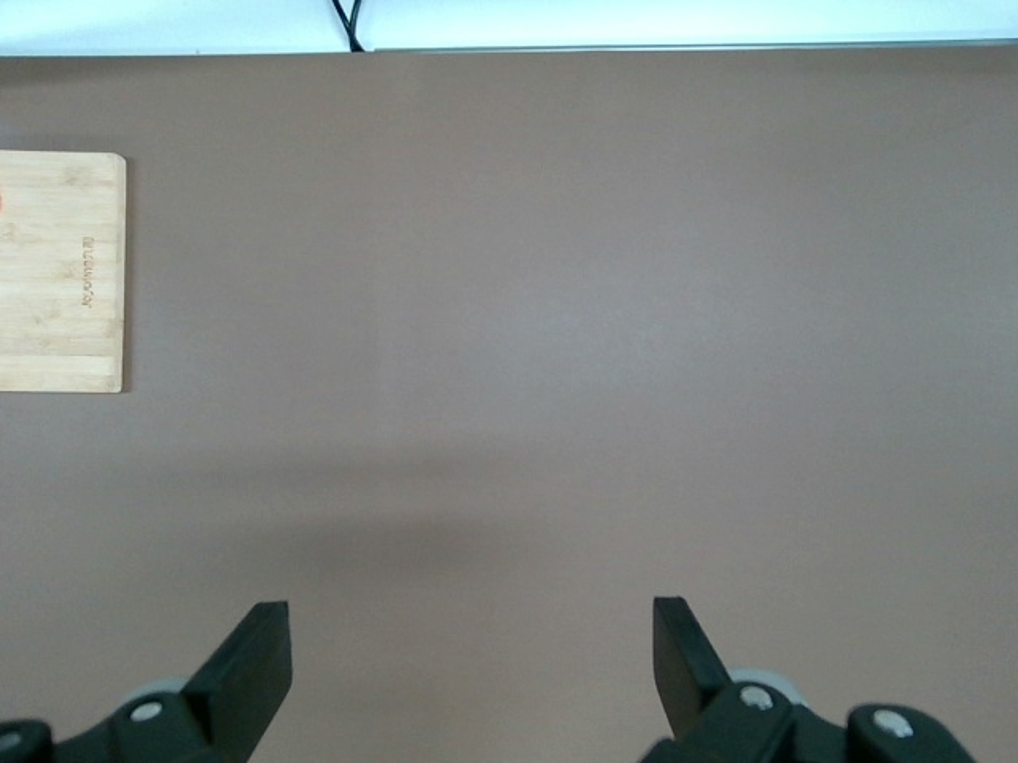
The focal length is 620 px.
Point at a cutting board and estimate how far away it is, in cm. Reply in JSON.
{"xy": [61, 199], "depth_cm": 60.7}
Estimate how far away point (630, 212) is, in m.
0.622
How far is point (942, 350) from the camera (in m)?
0.621
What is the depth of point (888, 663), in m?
0.622
